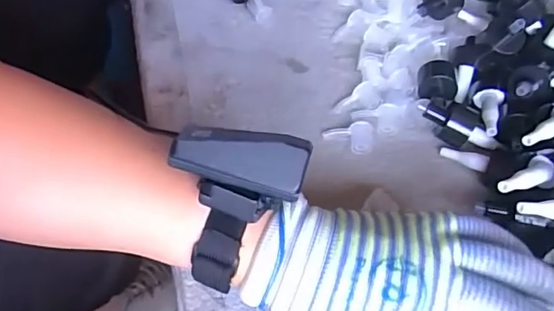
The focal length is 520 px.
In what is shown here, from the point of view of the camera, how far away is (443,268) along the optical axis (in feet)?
0.893

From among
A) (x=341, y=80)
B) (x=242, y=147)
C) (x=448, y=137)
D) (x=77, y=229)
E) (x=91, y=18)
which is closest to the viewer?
(x=242, y=147)

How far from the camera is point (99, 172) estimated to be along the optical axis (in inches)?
11.16

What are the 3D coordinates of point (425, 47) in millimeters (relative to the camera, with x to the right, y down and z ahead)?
(125, -91, 438)

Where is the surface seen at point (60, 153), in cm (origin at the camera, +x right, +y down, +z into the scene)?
(-11.7, -0.1, 28.0)

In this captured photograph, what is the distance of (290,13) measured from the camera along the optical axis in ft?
1.593

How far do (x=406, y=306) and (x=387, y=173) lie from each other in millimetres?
148

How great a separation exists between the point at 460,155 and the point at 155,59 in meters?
0.261

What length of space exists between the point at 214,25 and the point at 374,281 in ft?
0.962

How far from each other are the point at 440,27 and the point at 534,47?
0.250 ft

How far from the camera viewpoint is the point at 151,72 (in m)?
0.439

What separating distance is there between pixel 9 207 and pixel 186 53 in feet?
0.697

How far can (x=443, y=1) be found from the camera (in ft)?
1.449

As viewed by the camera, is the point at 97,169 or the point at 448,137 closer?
the point at 97,169

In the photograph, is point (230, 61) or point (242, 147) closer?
point (242, 147)

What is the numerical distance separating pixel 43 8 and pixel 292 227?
0.383 metres

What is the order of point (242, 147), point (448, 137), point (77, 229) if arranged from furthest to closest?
point (448, 137)
point (77, 229)
point (242, 147)

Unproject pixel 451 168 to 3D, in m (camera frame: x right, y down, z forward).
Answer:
(0.129, 0.009, 0.385)

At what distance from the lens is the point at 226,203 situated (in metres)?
0.272

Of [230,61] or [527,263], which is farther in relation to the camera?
[230,61]

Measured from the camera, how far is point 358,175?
1.301 ft

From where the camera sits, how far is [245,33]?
469mm

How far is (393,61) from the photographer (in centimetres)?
43.4
